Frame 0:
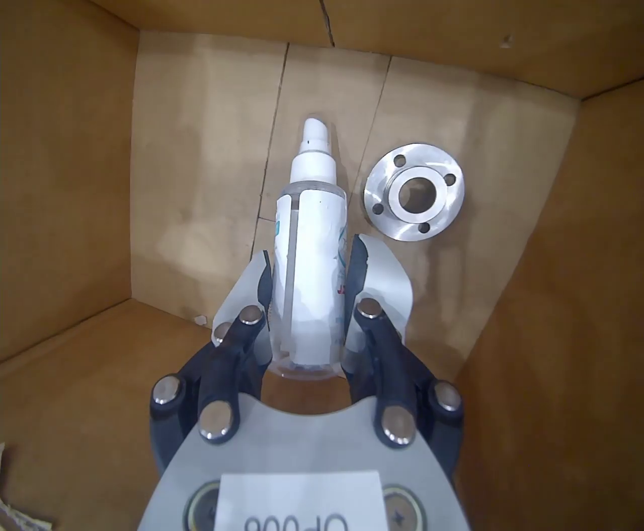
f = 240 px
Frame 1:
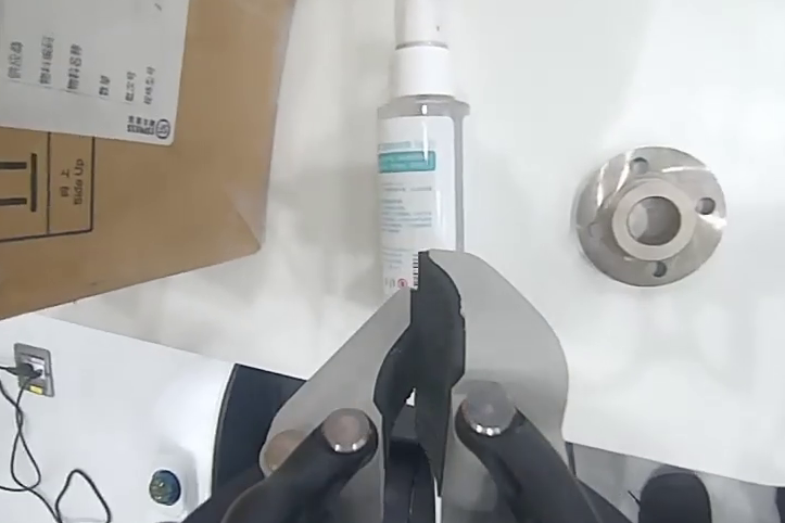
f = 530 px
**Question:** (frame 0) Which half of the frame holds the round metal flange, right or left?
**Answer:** right

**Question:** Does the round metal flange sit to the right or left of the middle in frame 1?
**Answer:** right

